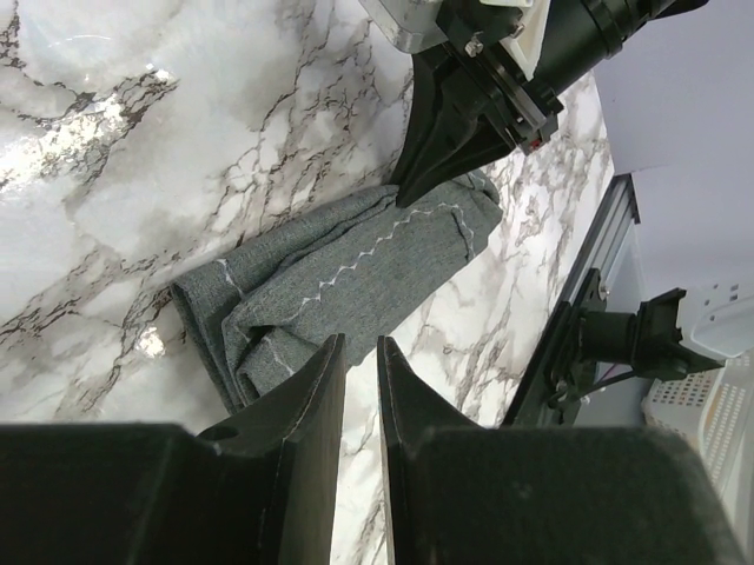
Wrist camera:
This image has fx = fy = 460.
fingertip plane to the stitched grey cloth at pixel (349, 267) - 9.7 cm
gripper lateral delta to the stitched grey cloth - 1.1 cm to the left
